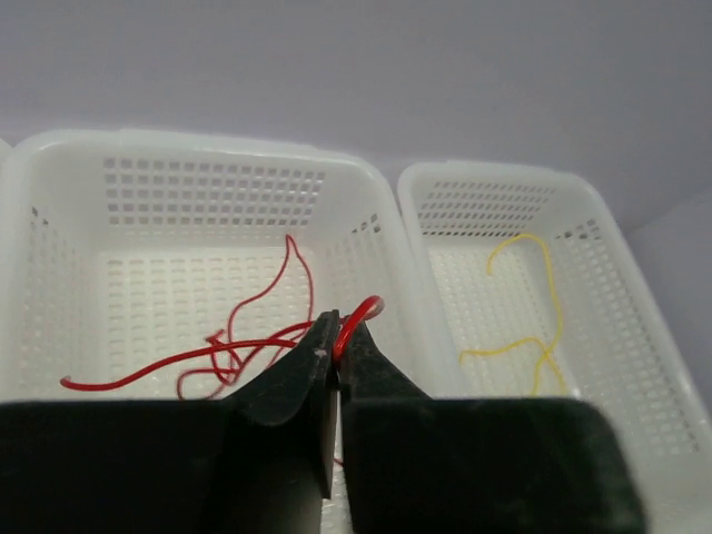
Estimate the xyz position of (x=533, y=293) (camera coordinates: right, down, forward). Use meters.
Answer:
(0.207, 0.023, 0.515)

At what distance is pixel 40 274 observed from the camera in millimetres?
258

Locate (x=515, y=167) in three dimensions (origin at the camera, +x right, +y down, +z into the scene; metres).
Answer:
(0.155, -0.105, 0.430)

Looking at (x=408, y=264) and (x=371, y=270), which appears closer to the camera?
(x=408, y=264)

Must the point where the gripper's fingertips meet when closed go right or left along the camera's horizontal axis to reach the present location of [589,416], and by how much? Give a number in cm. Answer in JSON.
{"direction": "right", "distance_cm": 2.4}

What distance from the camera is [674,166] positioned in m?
0.487

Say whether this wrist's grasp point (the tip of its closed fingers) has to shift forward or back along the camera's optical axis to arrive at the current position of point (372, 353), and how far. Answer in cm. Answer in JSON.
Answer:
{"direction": "back", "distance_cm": 4.5}

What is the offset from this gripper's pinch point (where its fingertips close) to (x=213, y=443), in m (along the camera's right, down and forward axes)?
(-0.008, 0.000, -0.109)

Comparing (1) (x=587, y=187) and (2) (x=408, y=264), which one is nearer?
(2) (x=408, y=264)

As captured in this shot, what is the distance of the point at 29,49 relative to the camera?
0.230 meters

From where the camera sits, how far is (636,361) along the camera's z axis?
0.437 metres

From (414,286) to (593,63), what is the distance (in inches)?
8.38

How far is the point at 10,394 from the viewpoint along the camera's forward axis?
0.210m

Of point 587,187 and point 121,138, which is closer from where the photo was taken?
point 121,138

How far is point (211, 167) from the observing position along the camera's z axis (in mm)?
318

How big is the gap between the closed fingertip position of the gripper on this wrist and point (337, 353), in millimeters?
42

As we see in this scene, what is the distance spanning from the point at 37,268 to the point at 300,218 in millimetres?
201

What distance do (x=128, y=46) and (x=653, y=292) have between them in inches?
26.78

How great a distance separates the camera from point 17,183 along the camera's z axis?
0.247 meters

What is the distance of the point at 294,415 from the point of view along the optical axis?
0.223 ft

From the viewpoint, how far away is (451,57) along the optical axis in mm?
291

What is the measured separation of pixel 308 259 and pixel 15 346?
238mm

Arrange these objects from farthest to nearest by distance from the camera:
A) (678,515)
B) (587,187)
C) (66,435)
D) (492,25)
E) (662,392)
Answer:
(587,187) > (662,392) > (678,515) > (492,25) > (66,435)

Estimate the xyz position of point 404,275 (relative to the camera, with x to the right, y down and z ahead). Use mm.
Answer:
(35, 2, 336)

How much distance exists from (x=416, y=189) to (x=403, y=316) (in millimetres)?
125

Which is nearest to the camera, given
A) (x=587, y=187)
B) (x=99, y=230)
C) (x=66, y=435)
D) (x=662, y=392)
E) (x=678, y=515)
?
(x=66, y=435)

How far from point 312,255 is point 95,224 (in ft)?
0.591
